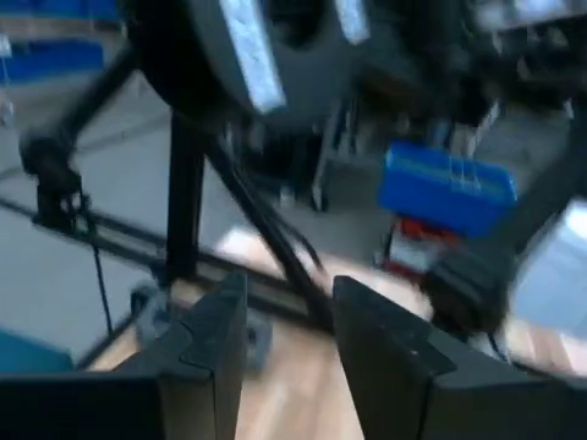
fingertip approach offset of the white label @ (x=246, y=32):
0.6 centimetres
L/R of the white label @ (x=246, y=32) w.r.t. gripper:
Left
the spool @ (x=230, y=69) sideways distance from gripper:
1.6 centimetres to the left
